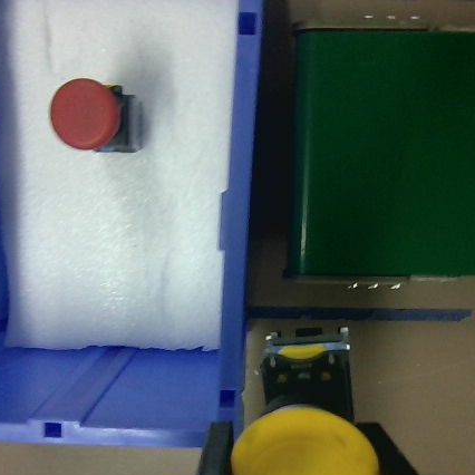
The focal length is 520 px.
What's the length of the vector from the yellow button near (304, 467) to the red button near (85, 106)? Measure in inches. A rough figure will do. 9 inches.
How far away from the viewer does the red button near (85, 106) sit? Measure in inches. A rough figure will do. 11 inches.
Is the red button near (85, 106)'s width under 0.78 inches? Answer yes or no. No.
